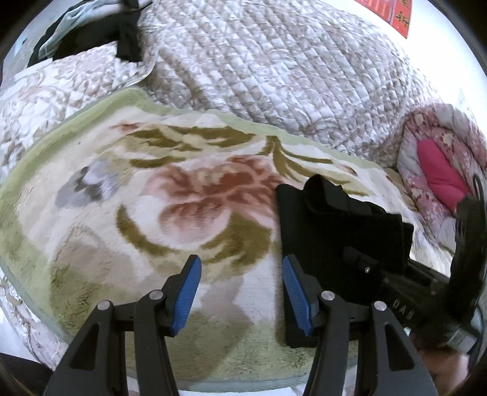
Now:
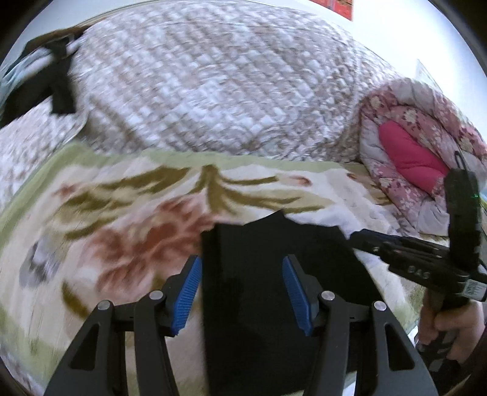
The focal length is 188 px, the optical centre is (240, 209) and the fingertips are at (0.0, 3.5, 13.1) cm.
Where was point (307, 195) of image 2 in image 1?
[355, 182]
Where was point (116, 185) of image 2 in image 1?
[186, 131]
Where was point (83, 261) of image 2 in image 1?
[147, 190]
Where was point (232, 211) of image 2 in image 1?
[295, 178]
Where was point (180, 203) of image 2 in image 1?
[251, 160]
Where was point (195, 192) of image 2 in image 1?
[264, 154]
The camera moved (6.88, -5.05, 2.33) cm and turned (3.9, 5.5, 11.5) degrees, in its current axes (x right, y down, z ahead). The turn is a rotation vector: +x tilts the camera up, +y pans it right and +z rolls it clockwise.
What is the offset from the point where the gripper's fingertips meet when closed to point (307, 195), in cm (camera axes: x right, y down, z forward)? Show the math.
Same point in image 1: (355, 182)
Lens distortion: too large to triangulate
Estimated depth: about 33.5 cm
Right of the camera: about 12.5 cm
Down from the camera: about -2.6 cm
From the fingertips = (right, down, depth) - fingertips = (12.5, -2.6, 33.5) - (0.0, 3.5, 13.1) = (12.5, -6.1, 20.4) cm
Between the fingers? no
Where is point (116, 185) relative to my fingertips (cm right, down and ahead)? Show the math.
Same point in image 1: (186, 131)
Lens distortion: too large to triangulate
Estimated depth: about 26.5 cm
Right of the camera: about -21.1 cm
Down from the camera: about -4.0 cm
From the fingertips = (right, down, depth) - fingertips = (-21.1, -4.0, 26.5) - (0.0, 3.5, 13.1) = (-21.1, -7.5, 13.4) cm
Between the fingers? no
